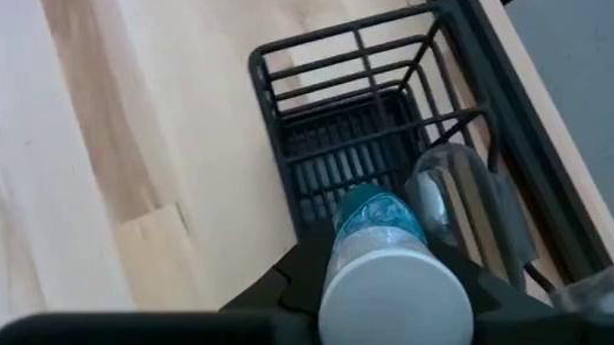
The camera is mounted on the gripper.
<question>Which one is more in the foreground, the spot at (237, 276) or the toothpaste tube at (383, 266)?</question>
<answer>toothpaste tube at (383, 266)</answer>
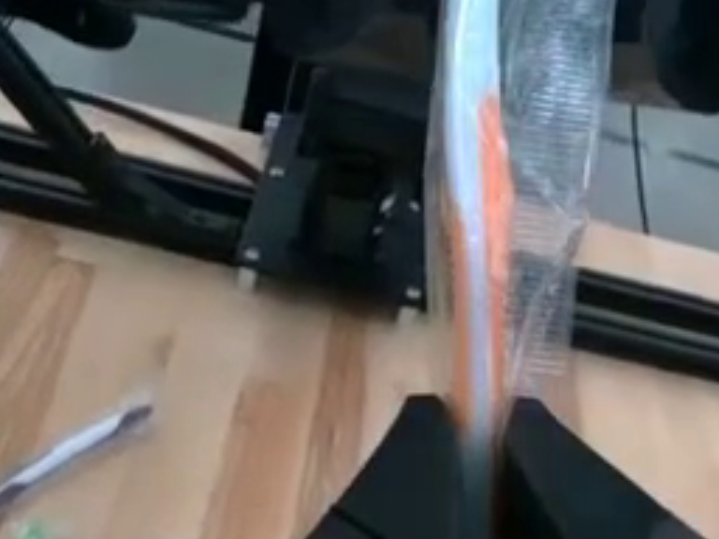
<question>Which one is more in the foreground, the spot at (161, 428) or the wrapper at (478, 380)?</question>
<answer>wrapper at (478, 380)</answer>
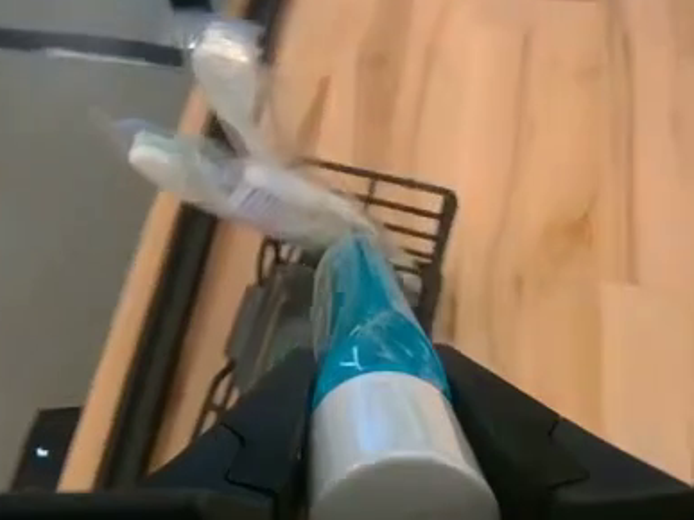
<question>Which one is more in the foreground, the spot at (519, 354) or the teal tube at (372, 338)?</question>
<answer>teal tube at (372, 338)</answer>
